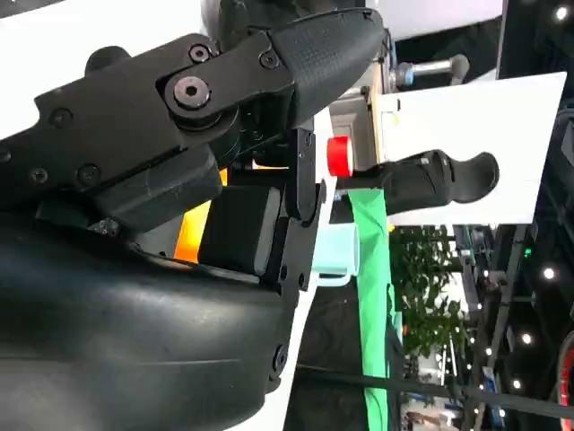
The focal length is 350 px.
Could you estimate how far the surface at [443, 318] is from the camera?

419 cm.

Identify the one closer to the camera: the surface at [304, 393] or the surface at [399, 81].

The surface at [304, 393], it seems.

If I'm looking through this camera, how far away is the surface at [434, 24]?

It's 289 cm away.

Please tell me the depth of the surface at [386, 339] as seen from the camera.

Somewhere near 101 cm.

Give the depth of the surface at [437, 291] relative to the camera.

The camera is 421 cm from the surface at [437, 291].

From the camera, how far is the surface at [474, 123]?

That's 212 cm.

